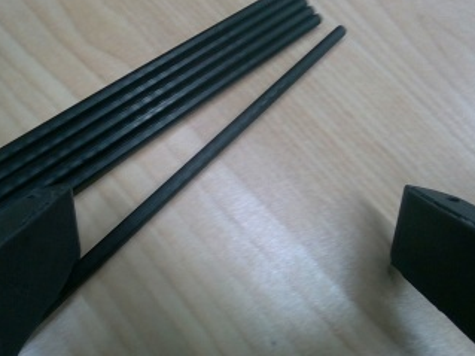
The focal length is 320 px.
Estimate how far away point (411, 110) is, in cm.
11.4
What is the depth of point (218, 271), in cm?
9.4
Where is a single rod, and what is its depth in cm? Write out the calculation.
Position in the image: (218, 148)
Endpoints: (67, 284), (344, 31)
Size in pixels = √((344 − 67)² + (284 − 31)²) = 375 px
Real size ≈ 13.3 cm
Distance from the camera = focal length × real size ÷ size in pixels = 320 × 13.3 ÷ 375 = 11.3 cm
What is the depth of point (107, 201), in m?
0.101
